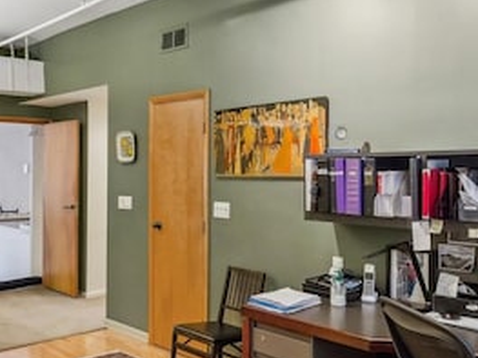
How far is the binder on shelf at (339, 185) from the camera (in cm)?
300.8
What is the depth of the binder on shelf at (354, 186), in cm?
295.3
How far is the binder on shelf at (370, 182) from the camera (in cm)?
289.3
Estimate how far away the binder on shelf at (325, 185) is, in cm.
309.6
